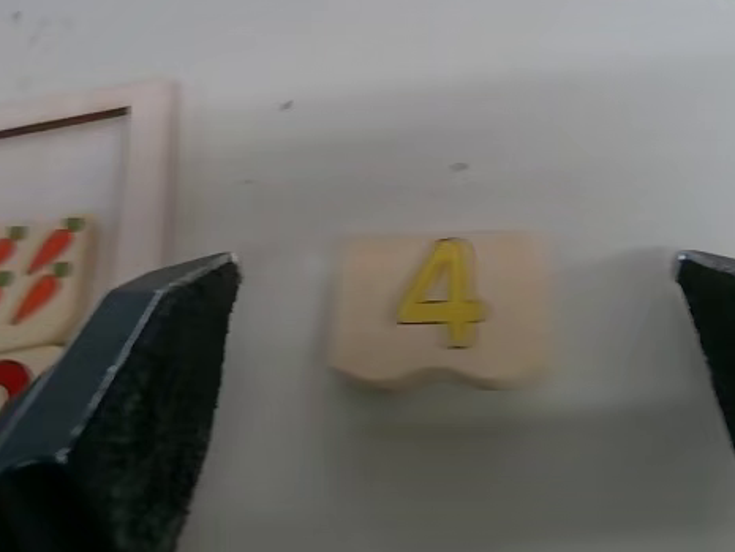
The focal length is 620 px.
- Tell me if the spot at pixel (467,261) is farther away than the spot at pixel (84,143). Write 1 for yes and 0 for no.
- 0
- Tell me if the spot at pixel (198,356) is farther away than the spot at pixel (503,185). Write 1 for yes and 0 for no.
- 0
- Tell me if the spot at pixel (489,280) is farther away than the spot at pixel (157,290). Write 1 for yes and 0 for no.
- 1
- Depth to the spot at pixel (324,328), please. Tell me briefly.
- Looks like 10.9 centimetres.
